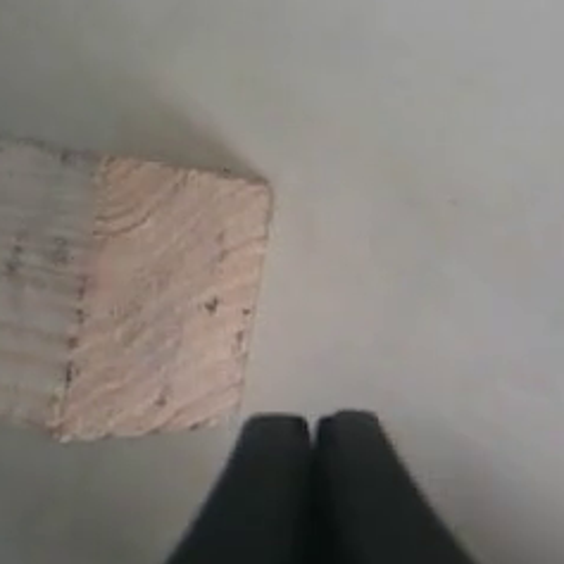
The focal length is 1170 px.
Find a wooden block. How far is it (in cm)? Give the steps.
Position in the image: (72, 291)
Endpoints: (49, 429), (97, 155)
Size in the image = sqrt((97 - 49)^2 + (429 - 155)^2) = 278 px
True size: about 4.7 cm
Distance from the camera = focal length * true size / size in the image = 1170 * 4.7 / 278 = 19.8 cm
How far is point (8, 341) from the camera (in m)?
0.207
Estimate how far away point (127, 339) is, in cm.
20.7
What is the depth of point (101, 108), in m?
0.269
